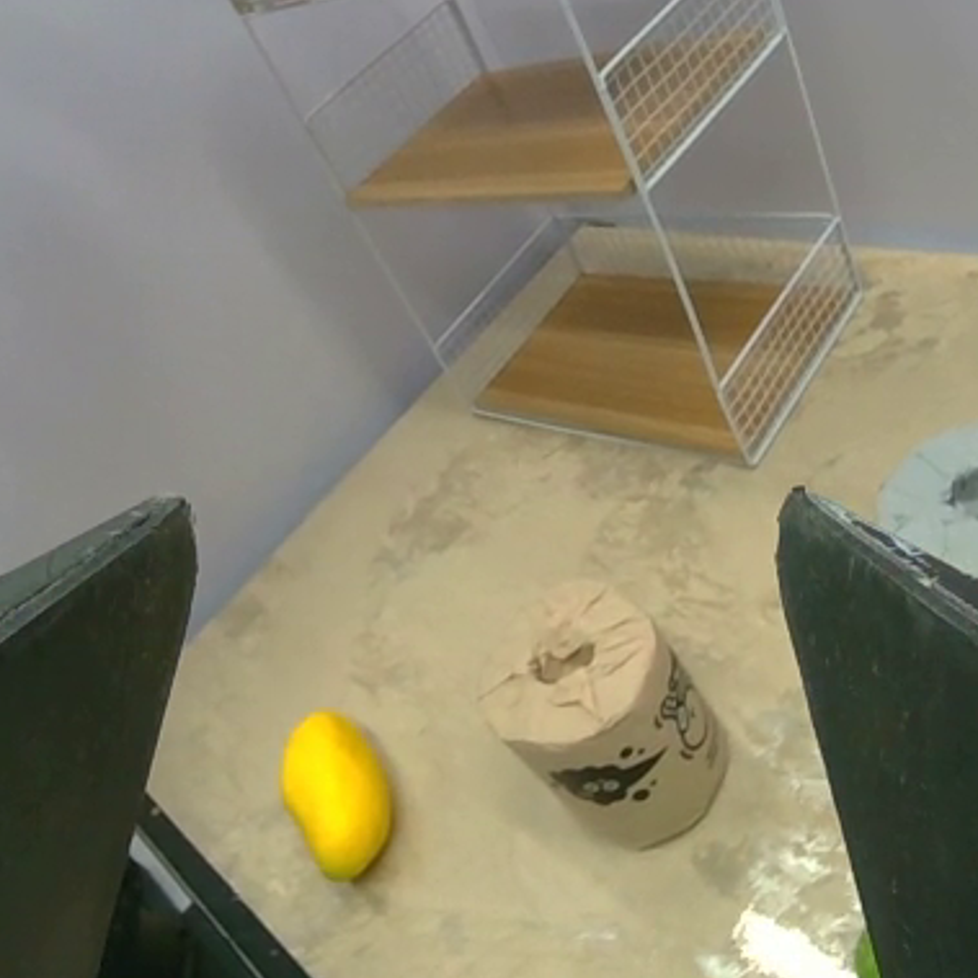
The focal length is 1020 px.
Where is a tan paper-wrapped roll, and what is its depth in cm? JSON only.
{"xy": [587, 698], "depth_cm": 52.5}
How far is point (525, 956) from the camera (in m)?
0.557
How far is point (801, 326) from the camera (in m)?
0.827
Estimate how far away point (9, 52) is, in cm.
75.2
